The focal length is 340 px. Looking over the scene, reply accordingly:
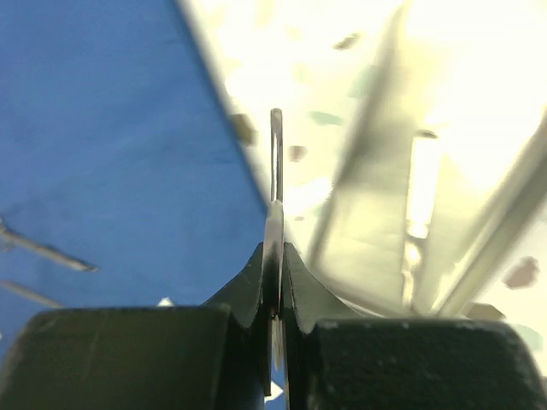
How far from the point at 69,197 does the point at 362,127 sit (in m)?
0.237

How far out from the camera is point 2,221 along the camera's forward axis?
0.319m

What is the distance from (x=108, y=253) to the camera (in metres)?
0.286

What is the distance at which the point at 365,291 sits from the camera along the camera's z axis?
0.224 meters

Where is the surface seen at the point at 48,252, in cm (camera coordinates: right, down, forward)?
(-21.9, 4.0, 31.4)

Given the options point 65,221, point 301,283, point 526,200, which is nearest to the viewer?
point 301,283

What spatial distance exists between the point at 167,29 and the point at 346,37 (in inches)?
3.82

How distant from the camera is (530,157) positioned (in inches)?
6.24

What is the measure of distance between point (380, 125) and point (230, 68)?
0.089 metres

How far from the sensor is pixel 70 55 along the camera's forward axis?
0.211 m

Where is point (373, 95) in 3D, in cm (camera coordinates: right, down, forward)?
(4.7, -5.8, 17.0)

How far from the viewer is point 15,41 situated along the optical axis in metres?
0.221

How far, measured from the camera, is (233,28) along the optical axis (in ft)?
0.585

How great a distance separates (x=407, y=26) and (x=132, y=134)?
174mm

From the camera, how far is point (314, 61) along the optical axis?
0.173m

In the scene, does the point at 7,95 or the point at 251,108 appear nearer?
the point at 251,108

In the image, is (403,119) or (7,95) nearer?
(403,119)

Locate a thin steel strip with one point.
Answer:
[276, 171]
